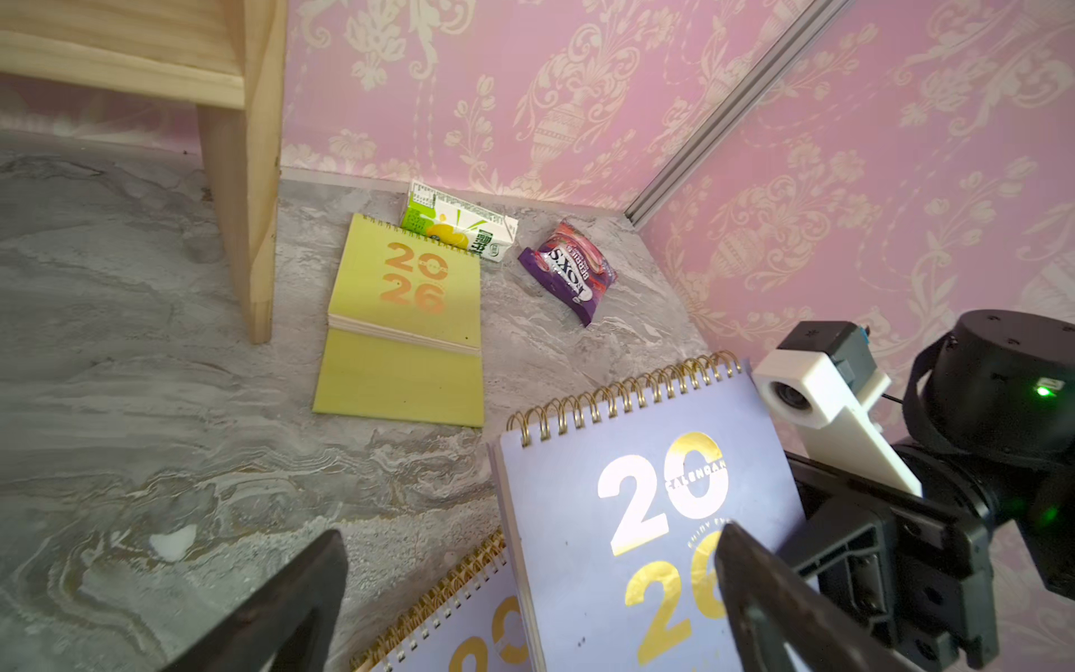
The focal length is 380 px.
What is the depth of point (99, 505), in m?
0.223
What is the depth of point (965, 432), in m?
0.201
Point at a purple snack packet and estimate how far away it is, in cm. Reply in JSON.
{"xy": [569, 264], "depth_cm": 52.9}
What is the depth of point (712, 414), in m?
0.190
